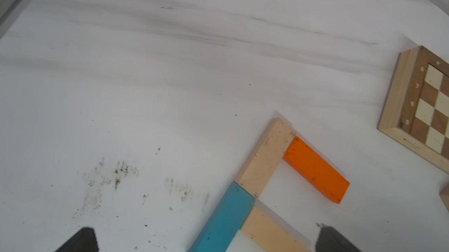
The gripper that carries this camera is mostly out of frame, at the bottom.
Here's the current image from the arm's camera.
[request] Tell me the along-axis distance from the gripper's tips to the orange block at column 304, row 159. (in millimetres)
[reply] 159 mm
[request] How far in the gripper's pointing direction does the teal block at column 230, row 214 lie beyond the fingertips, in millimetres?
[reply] 113 mm
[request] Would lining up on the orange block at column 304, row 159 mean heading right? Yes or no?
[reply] yes
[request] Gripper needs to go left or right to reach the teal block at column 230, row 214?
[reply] right
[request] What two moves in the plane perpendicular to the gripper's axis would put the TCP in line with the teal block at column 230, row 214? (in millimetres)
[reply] 24 mm right / 118 mm down
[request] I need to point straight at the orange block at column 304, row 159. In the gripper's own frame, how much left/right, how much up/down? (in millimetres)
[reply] 114 mm right / 85 mm down
